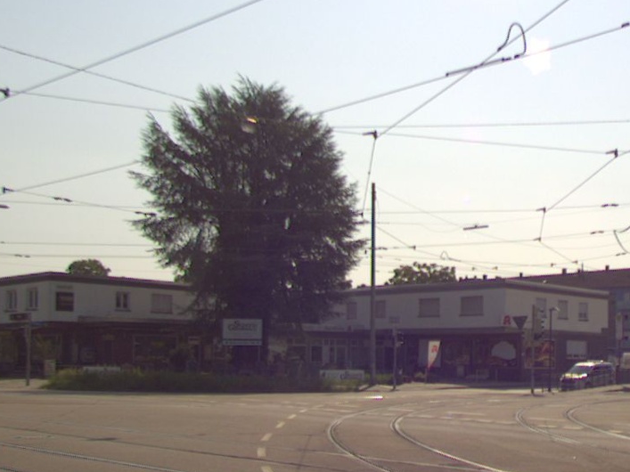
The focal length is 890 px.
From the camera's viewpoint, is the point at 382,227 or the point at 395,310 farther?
the point at 395,310

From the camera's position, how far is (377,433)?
19271 millimetres

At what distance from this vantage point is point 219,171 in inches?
2239

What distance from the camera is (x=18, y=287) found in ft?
219

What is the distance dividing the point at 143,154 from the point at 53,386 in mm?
15251

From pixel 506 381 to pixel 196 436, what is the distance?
46782 millimetres

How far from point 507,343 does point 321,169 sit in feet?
57.9

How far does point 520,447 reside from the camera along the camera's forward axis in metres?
15.7

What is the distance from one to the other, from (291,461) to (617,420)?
14.2 m

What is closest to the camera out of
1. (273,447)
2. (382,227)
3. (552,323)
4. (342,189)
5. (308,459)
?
(308,459)

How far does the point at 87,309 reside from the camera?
6475 cm

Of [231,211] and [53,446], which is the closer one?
[53,446]

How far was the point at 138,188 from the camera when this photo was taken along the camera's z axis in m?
57.0

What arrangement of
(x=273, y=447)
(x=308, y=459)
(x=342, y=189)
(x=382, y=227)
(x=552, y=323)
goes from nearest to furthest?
(x=308, y=459), (x=273, y=447), (x=382, y=227), (x=342, y=189), (x=552, y=323)

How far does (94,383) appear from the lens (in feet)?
155

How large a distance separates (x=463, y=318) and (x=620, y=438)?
4547cm

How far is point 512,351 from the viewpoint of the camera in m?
61.9

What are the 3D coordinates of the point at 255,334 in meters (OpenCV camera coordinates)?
(-3.62, 5.99, 56.04)

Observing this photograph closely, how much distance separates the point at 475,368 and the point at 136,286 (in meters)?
25.5

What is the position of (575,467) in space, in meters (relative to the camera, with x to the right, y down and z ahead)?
(3.78, 3.26, 12.33)

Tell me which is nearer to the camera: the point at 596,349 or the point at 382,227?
the point at 382,227

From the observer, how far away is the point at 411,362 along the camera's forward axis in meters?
68.1

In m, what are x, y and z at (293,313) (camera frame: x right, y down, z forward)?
(-1.23, 4.69, 56.48)
